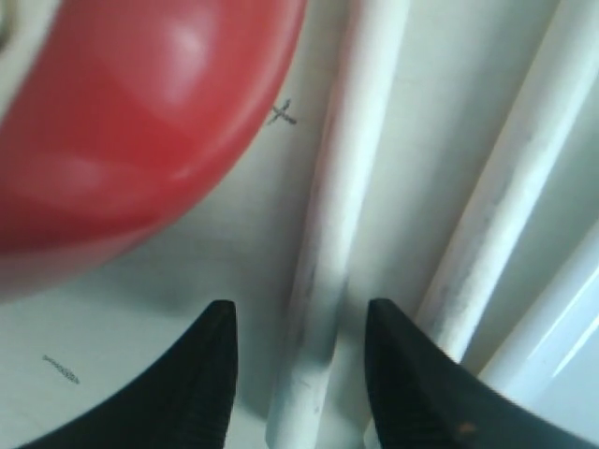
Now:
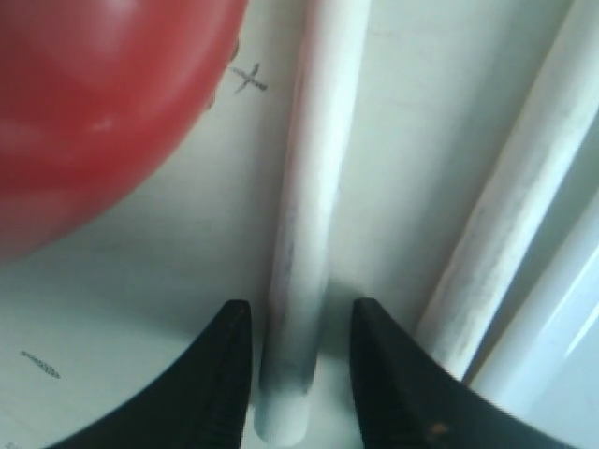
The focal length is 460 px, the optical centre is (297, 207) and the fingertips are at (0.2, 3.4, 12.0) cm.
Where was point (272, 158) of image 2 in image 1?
[296, 185]
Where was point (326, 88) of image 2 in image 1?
[353, 126]
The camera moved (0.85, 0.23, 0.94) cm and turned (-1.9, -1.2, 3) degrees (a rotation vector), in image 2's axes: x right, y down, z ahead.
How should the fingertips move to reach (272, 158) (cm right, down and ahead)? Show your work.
In image 1: (296, 185)
Lens distortion: small
Corrected for the turn = (296, 185) rotated by (1.9, 1.2, -3) degrees = (304, 170)
Parallax in x = 304 - 272 = 32 px
Pixels from centre = 304 - 297 = 7 px
Depth = (focal length · move right - pixels from centre · move ahead) / parallax = (460 · 0.85 - 7 · 0.94) / 32 = (391 - 6.58) / 32 = 384.42 / 32 = 12.0 cm
Right of the camera = (x - centre x) · depth / focal length = (272 - 297) · 12.0 / 460 = -0.7 cm
Down from the camera = (y - centre y) · depth / focal length = (158 - 207) · 12.0 / 460 = -1.3 cm
Offset = (right, down, depth) - fingertips = (-0.7, -1.3, 12.0) - (0.2, 3.4, 12.0) = (-0.9, -4.7, 0.0) cm
Between the fingers? no
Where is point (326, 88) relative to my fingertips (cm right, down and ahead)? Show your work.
In image 1: (353, 126)
Lens distortion: small
Corrected for the turn = (353, 126) rotated by (1.9, 1.2, -3) degrees = (358, 107)
Parallax in x = 358 - 326 = 32 px
Pixels from centre = 358 - 297 = 61 px
Depth = (focal length · move right - pixels from centre · move ahead) / parallax = (460 · 0.85 - 61 · 0.94) / 32 = (391 - 57.34) / 32 = 333.66 / 32 = 10.4 cm
Right of the camera = (x - centre x) · depth / focal length = (326 - 297) · 10.4 / 460 = 0.7 cm
Down from the camera = (y - centre y) · depth / focal length = (88 - 207) · 10.4 / 460 = -2.7 cm
Offset = (right, down, depth) - fingertips = (0.7, -2.7, 10.4) - (0.2, 3.4, 12.0) = (0.5, -6.1, -1.6) cm
Between the fingers? no
